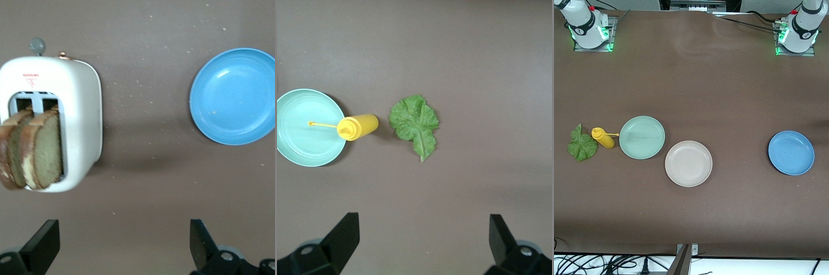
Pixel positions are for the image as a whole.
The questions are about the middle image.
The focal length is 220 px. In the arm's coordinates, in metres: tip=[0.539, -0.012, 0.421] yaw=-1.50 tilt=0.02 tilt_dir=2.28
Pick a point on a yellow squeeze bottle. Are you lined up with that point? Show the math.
Yellow squeeze bottle: pixel (357, 126)
Spot straight below the gripper: (437, 141)
Error right in the picture ~ -0.153 m
Error up in the picture ~ 0.051 m
Picture right, in the arm's axes = (cos(yaw), sin(yaw)) = (cos(-1.50), sin(-1.50)) = (0.071, -0.997)
Picture up, in the arm's axes = (-sin(yaw), cos(yaw)) = (0.997, 0.071)
Move = error right * picture right + error up * picture up = -0.153 * (0.071, -0.997) + 0.051 * (0.997, 0.071) = (0.040, 0.156) m
New position = tip + move = (0.539, -0.012) + (0.040, 0.156) = (0.579, 0.144) m
Length of the move = sqrt(0.040**2 + 0.156**2) = 0.161 m
Lined up (within 0.02 m)? 0.161 >= 0.02, so no
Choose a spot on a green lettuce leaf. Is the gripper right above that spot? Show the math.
Green lettuce leaf: pixel (415, 123)
Spot straight below the gripper: (437, 141)
Error right in the picture ~ -0.054 m
Error up in the picture ~ 0.048 m
Picture right, in the arm's axes = (cos(yaw), sin(yaw)) = (cos(-1.50), sin(-1.50)) = (0.071, -0.997)
Picture up, in the arm's axes = (-sin(yaw), cos(yaw)) = (0.997, 0.071)
Move = error right * picture right + error up * picture up = -0.054 * (0.071, -0.997) + 0.048 * (0.997, 0.071) = (0.044, 0.057) m
New position = tip + move = (0.539, -0.012) + (0.044, 0.057) = (0.583, 0.045) m
Length of the move = sqrt(0.044**2 + 0.057**2) = 0.072 m
Lined up (within 0.02 m)? 0.072 >= 0.02, so no
